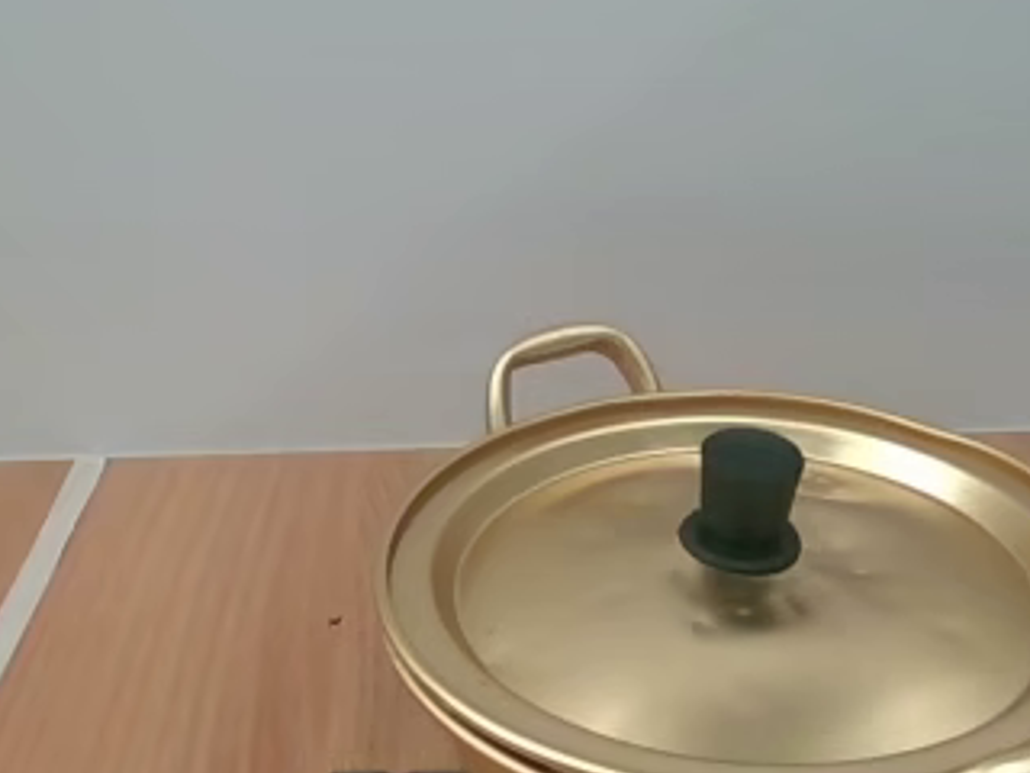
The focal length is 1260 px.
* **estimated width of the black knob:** 2.1cm.
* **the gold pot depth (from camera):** 24.6cm.
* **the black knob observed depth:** 27.4cm.
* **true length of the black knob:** 3.3cm.
